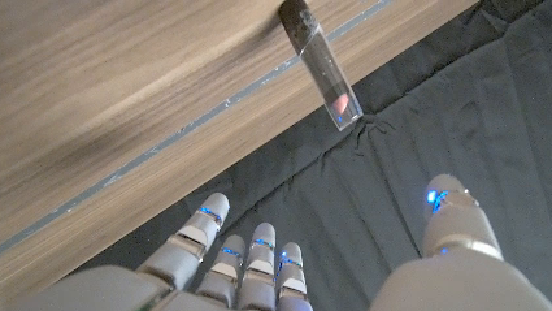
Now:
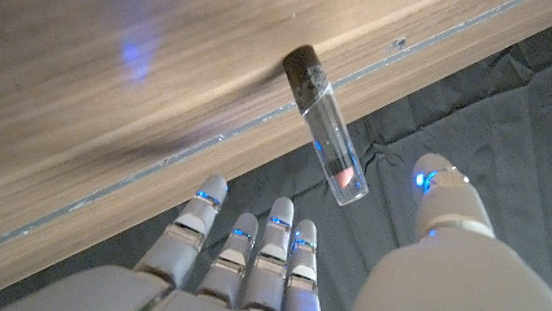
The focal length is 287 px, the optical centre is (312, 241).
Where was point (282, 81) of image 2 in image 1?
[279, 34]
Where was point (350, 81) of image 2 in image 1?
[335, 37]
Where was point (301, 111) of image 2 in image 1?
[298, 55]
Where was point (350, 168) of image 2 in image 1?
[344, 95]
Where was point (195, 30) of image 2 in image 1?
out of view
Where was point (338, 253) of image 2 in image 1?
[342, 224]
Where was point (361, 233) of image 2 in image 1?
[362, 202]
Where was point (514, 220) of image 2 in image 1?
[508, 170]
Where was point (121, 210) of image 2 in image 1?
[142, 193]
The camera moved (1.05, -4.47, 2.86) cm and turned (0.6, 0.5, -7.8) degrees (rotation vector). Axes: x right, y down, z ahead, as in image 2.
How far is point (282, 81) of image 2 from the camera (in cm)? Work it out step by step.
In image 1: (279, 34)
Lens distortion: small, but non-square pixels can throw off triangulation
Depth ≈ 17.7 cm
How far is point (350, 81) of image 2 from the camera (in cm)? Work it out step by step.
In image 1: (335, 37)
Lens distortion: small, but non-square pixels can throw off triangulation
Depth ≈ 24.9 cm
